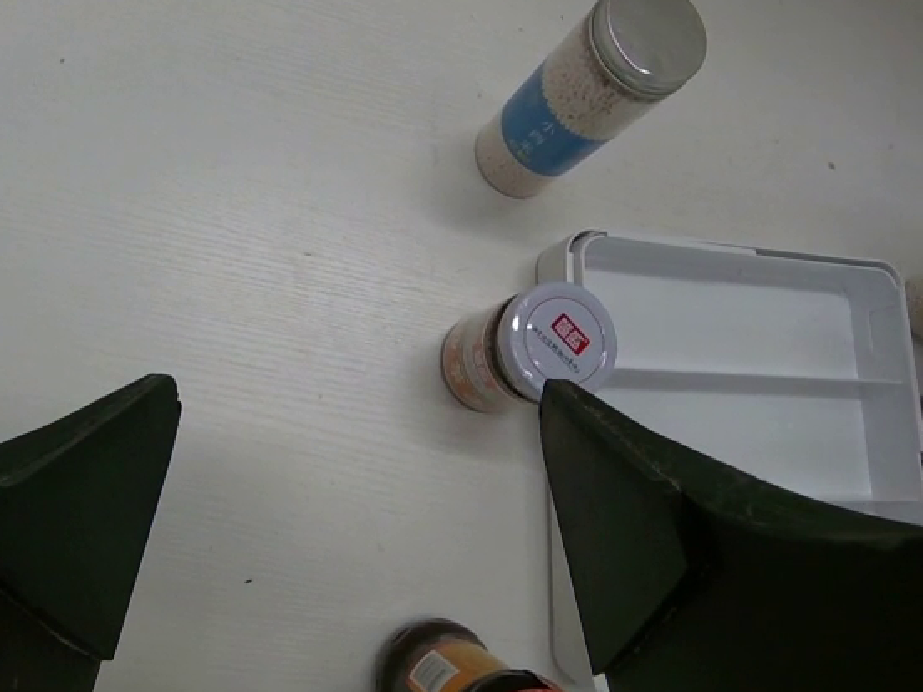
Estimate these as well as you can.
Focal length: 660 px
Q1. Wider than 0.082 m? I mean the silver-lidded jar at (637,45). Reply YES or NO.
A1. NO.

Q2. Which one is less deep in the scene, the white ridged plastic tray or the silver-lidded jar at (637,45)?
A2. The silver-lidded jar sits closer.

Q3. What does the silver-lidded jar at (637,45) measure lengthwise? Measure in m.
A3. I'd put the silver-lidded jar at (637,45) at 0.154 m.

